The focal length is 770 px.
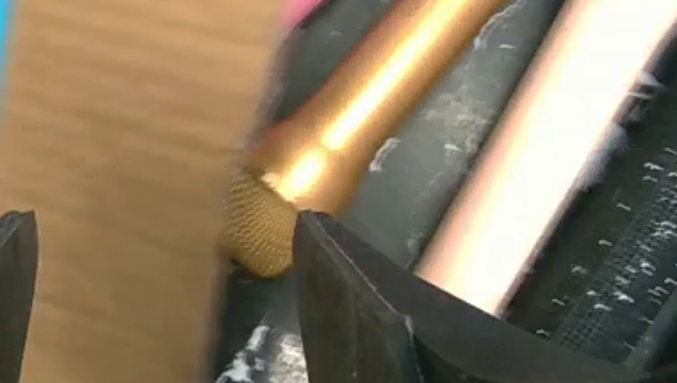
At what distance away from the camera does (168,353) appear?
204 millimetres

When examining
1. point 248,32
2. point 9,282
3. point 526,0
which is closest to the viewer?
point 9,282

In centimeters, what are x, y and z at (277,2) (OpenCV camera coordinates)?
(-1.5, -4.5, 18.1)

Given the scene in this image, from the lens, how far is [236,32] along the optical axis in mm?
182

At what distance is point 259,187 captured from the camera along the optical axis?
300mm

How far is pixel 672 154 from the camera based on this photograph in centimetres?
29.9

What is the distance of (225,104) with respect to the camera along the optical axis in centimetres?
18.6

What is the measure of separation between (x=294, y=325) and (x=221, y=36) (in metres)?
0.181

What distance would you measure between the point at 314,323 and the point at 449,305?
0.036 m

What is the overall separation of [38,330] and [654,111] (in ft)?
0.744

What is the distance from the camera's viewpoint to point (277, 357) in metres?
0.336

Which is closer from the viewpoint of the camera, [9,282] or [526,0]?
[9,282]

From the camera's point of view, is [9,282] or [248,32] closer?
[9,282]

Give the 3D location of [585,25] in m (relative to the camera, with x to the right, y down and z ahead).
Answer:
(0.088, -0.061, 0.302)

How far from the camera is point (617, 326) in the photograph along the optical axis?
1.011 feet

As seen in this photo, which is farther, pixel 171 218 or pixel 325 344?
pixel 171 218

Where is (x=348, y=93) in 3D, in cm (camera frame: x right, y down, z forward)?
(0.3, -3.8, 30.8)

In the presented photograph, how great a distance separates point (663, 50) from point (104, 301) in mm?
231

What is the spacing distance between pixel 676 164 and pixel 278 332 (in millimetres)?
162

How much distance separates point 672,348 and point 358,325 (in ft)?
0.821

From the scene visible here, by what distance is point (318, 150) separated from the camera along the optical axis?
305 mm

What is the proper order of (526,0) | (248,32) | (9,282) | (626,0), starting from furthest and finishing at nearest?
(526,0) > (626,0) > (248,32) > (9,282)

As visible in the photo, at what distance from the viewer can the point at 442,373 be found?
0.077 metres
